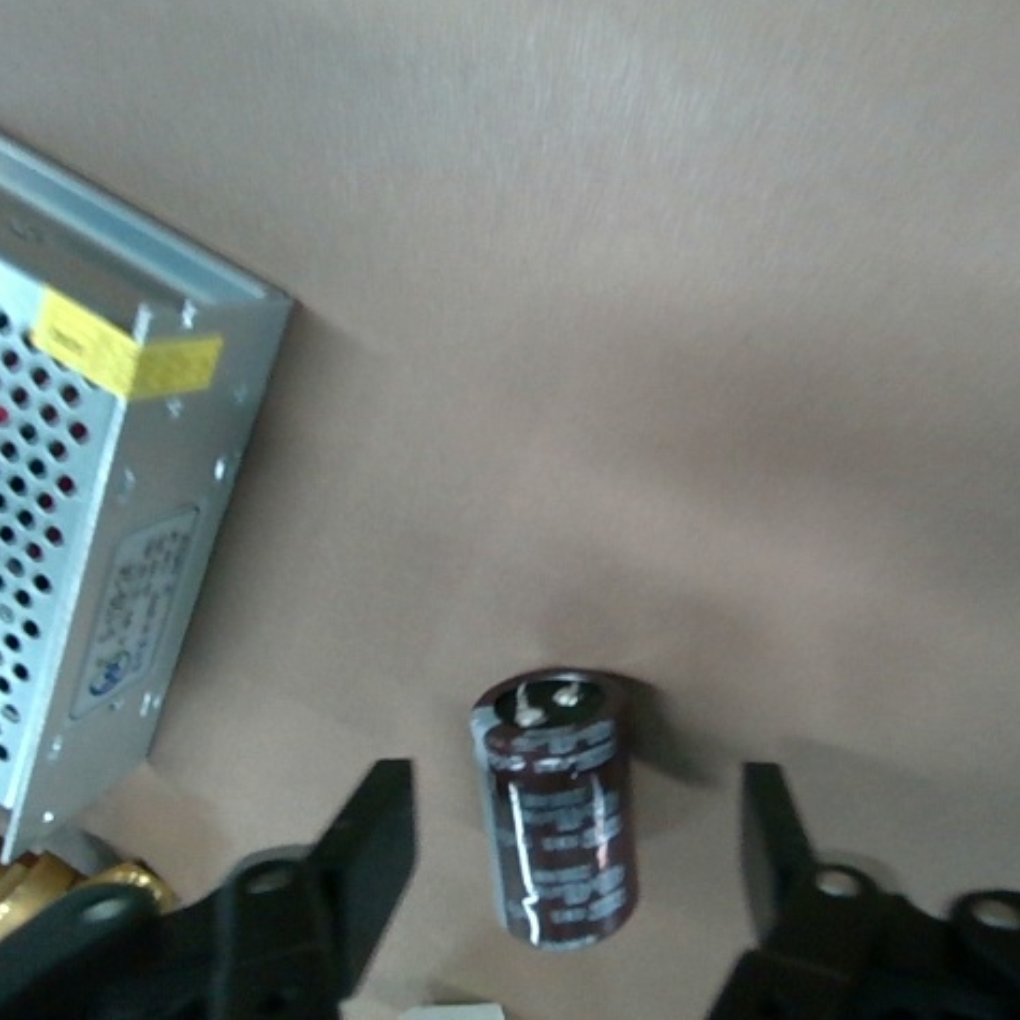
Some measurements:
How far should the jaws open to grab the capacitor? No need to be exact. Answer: 1 inch.
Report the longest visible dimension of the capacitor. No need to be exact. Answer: 2 inches.
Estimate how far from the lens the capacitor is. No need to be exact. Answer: 6 inches.
